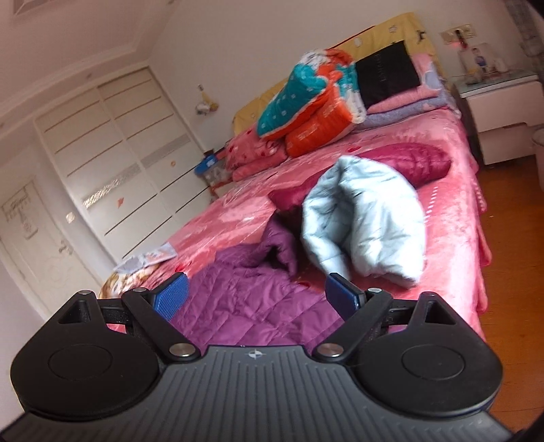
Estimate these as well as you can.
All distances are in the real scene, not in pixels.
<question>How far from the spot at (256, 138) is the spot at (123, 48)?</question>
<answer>Approx. 202.0 centimetres</answer>
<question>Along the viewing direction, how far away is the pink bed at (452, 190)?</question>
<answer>Approx. 46.9 centimetres</answer>
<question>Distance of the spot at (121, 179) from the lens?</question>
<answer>Approx. 236.1 centimetres</answer>
